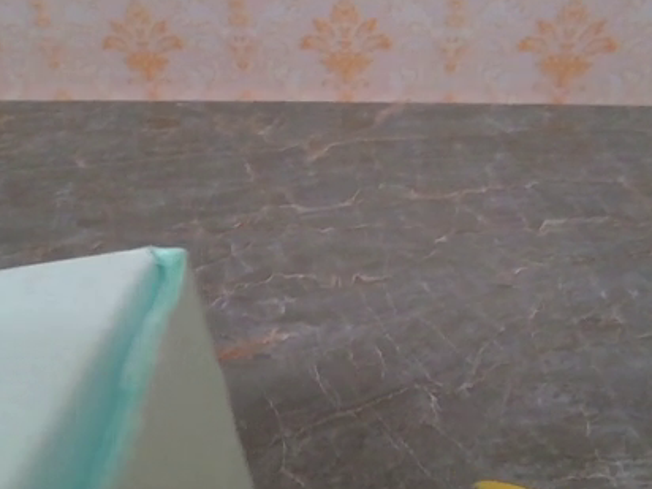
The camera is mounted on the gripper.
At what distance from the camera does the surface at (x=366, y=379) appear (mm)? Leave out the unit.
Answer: 211
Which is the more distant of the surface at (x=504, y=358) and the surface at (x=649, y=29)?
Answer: surface at (x=649, y=29)
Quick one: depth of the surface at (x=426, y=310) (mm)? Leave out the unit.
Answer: 240
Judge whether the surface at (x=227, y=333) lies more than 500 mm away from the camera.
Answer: no
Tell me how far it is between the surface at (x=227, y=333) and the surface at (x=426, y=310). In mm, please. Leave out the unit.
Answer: 77
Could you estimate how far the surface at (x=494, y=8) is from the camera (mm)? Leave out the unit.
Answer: 392
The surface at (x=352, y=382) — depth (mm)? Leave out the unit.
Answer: 210
